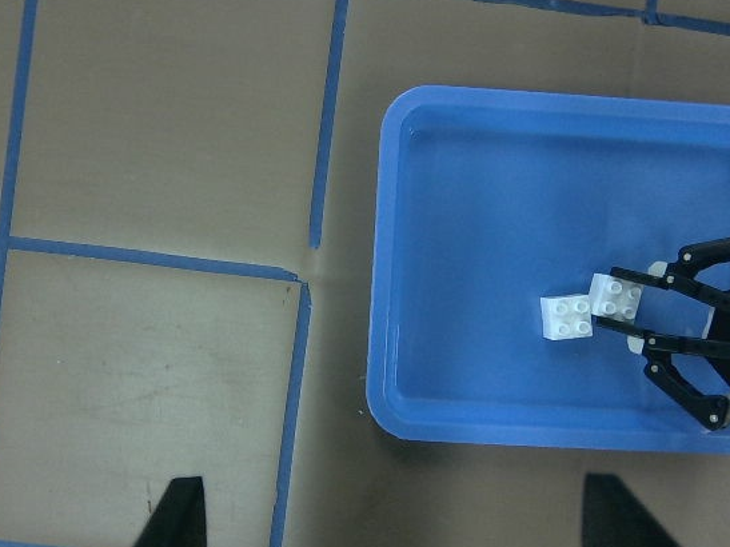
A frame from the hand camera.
The camera depth at the tray at pixel (506,206) is 19 in.
Relative to the camera, pixel (530,392) sits at a depth of 20 in.
Pixel (538,486) sits 20 in from the camera.
